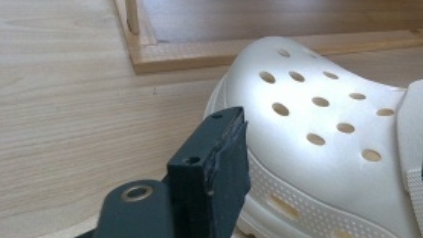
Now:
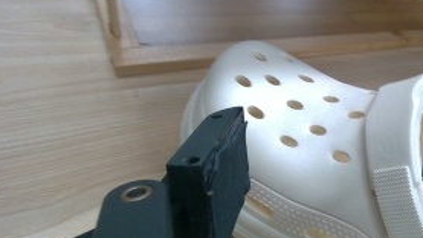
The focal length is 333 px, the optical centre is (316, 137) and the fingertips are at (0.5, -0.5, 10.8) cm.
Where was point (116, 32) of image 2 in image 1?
[135, 29]
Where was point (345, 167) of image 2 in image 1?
[376, 166]
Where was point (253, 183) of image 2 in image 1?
[278, 182]
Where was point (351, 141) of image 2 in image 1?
[382, 139]
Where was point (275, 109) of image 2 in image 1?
[300, 106]
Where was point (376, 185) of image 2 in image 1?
[410, 185]
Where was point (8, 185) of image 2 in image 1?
[29, 182]
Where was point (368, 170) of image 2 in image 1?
[401, 169]
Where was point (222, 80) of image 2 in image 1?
[245, 76]
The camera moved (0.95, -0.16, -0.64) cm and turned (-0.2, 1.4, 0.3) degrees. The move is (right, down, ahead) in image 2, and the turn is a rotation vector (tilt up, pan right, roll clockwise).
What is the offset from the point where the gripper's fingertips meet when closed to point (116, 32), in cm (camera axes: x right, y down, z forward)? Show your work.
In image 1: (135, 29)
Lens distortion: small
With the camera's turn undone = (135, 29) rotated by (0.2, -1.4, -0.3) degrees = (124, 27)
Parallax in x = 124 − 116 = 8 px, too small to triangulate
Depth by eye ≈ 25.1 cm
Right of the camera ≈ -15.2 cm
Down from the camera ≈ -8.0 cm
Offset = (right, down, depth) − fingertips = (-15.2, -8.0, 25.1) − (0.5, -0.5, 10.8) = (-15.7, -7.5, 14.3) cm
Between the fingers? no
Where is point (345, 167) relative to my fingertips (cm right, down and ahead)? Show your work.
In image 1: (376, 166)
Lens distortion: small
With the camera's turn undone = (376, 166) rotated by (0.2, -1.4, -0.3) degrees = (368, 164)
Parallax in x = 368 − 345 = 23 px
Pixels from centre = 368 − 316 = 52 px
Depth = (focal length × move right − pixels from centre × move ahead) ÷ parallax = (333 × 0.95 − 52 × (-0.64)) ÷ 23 = (316.35 − (-33.28)) ÷ 23 = 349.63 ÷ 23 = 15.2 cm
Right of the camera = (x − centre x) × depth ÷ focal length = (345 − 316) × 15.2 ÷ 333 = 1.3 cm
Down from the camera = (y − centre y) × depth ÷ focal length = (167 − 137) × 15.2 ÷ 333 = 1.4 cm
Offset = (right, down, depth) − fingertips = (1.3, 1.4, 15.2) − (0.5, -0.5, 10.8) = (0.8, 1.9, 4.4) cm
Between the fingers? no
